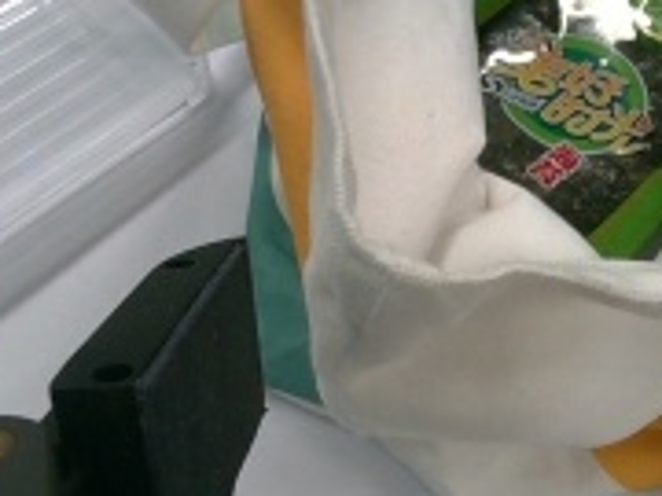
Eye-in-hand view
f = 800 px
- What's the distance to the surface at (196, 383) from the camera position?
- 8.9cm
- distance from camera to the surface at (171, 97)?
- 29.1cm
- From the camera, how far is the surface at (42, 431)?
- 7.8cm
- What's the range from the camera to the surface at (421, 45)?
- 18.3cm
